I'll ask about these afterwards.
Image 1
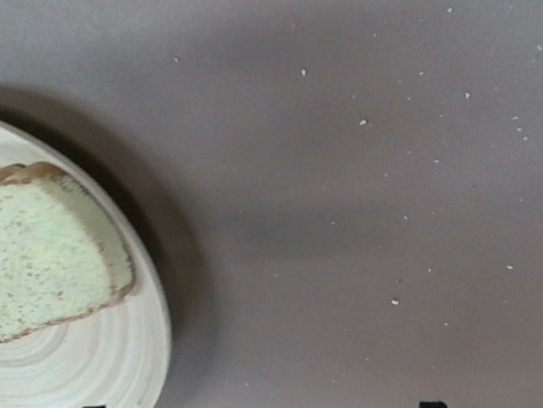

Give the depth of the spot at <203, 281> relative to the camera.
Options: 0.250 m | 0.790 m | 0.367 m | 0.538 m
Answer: 0.367 m
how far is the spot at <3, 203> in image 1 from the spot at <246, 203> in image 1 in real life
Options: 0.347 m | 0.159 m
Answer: 0.159 m
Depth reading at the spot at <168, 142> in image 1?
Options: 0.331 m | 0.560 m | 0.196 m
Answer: 0.331 m
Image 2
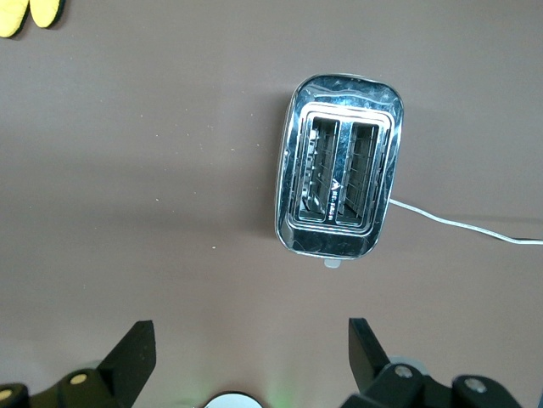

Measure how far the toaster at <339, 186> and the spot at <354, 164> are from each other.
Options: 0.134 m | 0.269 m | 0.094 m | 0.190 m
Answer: 0.094 m
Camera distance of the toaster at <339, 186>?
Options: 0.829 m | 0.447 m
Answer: 0.447 m
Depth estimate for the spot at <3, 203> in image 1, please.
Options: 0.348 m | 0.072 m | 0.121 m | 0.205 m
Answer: 0.348 m
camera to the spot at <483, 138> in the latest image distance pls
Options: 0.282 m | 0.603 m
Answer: 0.603 m
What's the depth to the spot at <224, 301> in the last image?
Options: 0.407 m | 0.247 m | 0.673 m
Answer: 0.673 m
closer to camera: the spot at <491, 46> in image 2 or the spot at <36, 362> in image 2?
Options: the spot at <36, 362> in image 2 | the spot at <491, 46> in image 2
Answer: the spot at <491, 46> in image 2
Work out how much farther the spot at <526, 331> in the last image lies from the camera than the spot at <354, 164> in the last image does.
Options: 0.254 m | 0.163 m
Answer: 0.163 m
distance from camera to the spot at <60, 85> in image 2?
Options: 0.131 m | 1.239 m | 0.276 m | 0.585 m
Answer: 0.585 m
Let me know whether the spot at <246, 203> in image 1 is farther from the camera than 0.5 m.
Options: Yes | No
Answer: No
